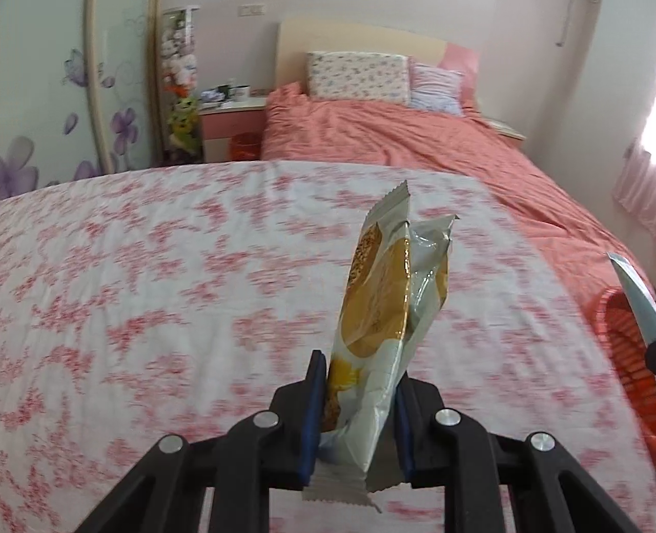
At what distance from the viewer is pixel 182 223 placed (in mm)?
319

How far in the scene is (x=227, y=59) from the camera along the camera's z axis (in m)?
1.734

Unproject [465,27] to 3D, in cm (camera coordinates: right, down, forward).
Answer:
(98.5, -187.3, 173.1)

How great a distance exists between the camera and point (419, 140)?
142.1 cm

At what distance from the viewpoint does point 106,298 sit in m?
0.233

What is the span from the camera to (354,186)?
404 millimetres

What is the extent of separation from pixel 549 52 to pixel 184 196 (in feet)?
10.490

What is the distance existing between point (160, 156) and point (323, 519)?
2.478 meters

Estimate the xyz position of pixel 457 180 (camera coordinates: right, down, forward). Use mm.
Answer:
(203, -140, 460)

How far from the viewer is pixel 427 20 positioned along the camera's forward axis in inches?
66.85

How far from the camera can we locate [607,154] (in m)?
1.759

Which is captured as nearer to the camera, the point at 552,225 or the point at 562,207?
the point at 552,225

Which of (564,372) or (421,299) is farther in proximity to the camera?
(564,372)

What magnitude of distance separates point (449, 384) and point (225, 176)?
1.209 ft

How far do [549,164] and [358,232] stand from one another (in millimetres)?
3182

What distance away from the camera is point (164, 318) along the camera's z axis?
22.6 cm

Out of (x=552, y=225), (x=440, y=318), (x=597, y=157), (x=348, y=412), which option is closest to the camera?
(x=348, y=412)

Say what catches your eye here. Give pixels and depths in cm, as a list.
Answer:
- snack wrapper (385, 319): 9.7 cm
